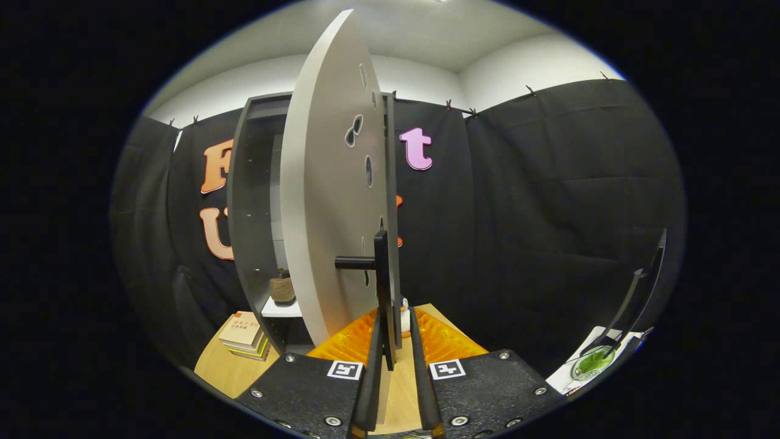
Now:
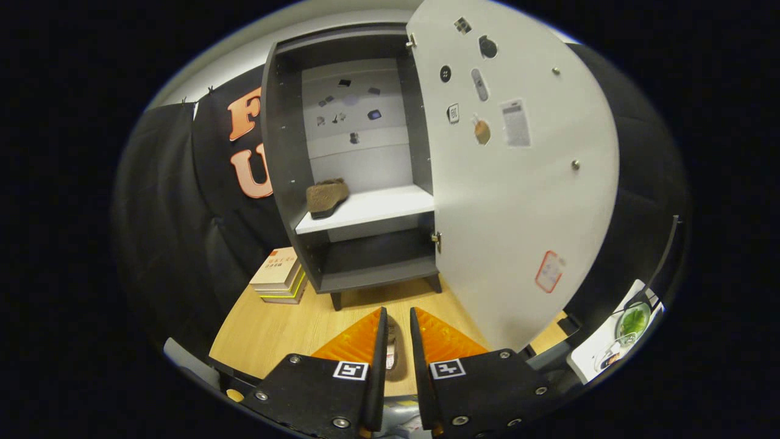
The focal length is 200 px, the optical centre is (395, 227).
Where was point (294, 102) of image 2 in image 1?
[261, 178]
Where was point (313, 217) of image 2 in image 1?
[276, 304]
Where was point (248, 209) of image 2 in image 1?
[213, 266]
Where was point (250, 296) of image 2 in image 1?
[218, 347]
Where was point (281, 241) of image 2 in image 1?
[244, 305]
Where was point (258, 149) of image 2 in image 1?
[225, 211]
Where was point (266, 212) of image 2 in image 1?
[229, 273]
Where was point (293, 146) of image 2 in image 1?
[257, 228]
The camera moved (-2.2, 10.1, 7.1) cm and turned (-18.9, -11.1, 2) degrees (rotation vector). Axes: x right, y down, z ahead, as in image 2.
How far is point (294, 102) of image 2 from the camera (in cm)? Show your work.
Match in image 1: (261, 178)
Lens distortion: too large to triangulate
Estimated depth ≈ 43.1 cm
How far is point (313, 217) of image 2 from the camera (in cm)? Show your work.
Match in image 1: (276, 304)
Lens distortion: too large to triangulate
Estimated depth ≈ 45.3 cm
